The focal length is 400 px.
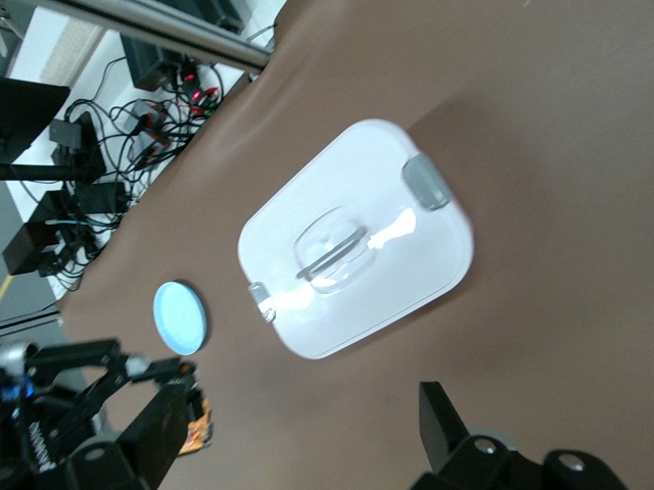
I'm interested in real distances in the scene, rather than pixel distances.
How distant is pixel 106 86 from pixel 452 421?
118.3cm

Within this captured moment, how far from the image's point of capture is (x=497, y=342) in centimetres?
59.1

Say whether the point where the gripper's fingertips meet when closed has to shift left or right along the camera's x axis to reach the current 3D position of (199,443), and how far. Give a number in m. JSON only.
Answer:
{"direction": "left", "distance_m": 0.093}

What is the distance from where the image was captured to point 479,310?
598 mm

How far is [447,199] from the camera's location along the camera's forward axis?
44.6 cm

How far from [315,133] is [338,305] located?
0.324 meters

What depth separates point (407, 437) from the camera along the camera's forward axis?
69.6cm

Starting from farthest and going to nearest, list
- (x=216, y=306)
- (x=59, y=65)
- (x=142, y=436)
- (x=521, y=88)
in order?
(x=59, y=65), (x=216, y=306), (x=521, y=88), (x=142, y=436)

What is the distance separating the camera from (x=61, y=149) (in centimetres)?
109.5

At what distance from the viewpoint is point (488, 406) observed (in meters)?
0.612

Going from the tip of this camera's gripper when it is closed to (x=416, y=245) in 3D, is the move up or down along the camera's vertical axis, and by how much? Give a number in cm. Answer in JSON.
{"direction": "up", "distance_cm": 6.1}

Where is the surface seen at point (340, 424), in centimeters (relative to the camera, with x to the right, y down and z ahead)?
(2.3, 34.8, 77.1)

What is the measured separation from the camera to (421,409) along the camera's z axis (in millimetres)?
146

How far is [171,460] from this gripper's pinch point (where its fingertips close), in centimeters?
5.4

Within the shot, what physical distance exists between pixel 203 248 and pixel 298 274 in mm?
413

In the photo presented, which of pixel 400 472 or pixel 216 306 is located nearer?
pixel 400 472

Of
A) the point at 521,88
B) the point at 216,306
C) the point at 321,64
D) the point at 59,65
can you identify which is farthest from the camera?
the point at 59,65

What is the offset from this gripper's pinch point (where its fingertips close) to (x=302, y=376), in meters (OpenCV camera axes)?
(-0.043, 0.204, 0.640)

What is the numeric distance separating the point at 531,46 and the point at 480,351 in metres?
0.435

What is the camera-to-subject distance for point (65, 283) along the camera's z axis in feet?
4.184

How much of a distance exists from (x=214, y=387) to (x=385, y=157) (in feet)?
2.456

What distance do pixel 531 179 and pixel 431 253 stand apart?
0.649 feet

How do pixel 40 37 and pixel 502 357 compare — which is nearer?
pixel 502 357

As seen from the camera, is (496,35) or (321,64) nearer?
(496,35)

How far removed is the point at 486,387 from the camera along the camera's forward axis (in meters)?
0.609

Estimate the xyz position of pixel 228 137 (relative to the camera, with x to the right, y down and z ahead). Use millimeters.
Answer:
(-206, -224, 808)

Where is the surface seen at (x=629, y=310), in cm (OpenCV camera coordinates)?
(38.2, 8.2, 49.8)
